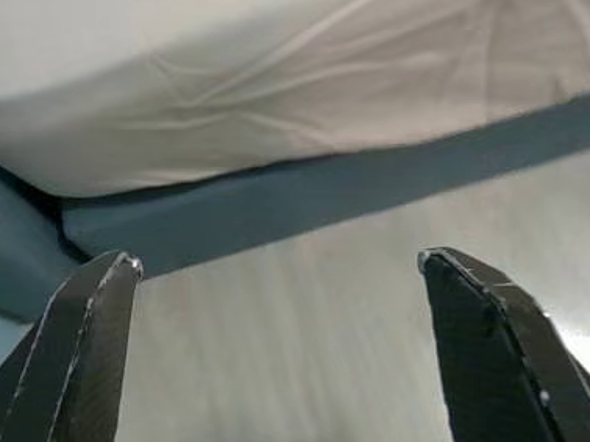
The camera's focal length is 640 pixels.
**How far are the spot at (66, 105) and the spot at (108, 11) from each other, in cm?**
Roughly 8 cm.

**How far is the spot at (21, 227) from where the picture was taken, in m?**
Roughly 0.56 m.

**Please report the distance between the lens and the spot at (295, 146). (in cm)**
Roughly 58 cm.

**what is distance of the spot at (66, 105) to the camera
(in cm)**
Roughly 49 cm.

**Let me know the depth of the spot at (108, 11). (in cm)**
Roughly 48 cm.

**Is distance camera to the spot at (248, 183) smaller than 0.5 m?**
No.

